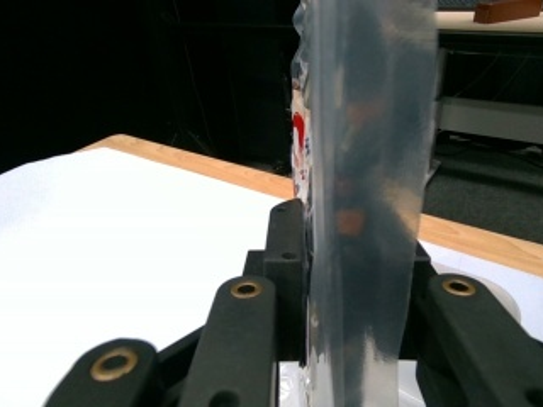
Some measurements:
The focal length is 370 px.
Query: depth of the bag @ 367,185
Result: 59 mm.
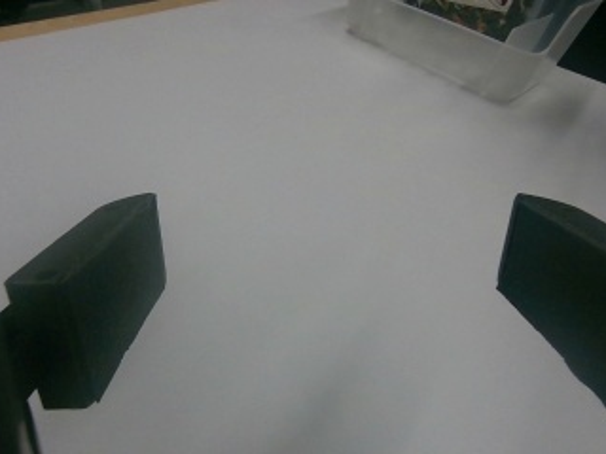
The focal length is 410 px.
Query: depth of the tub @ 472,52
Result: 400 mm.
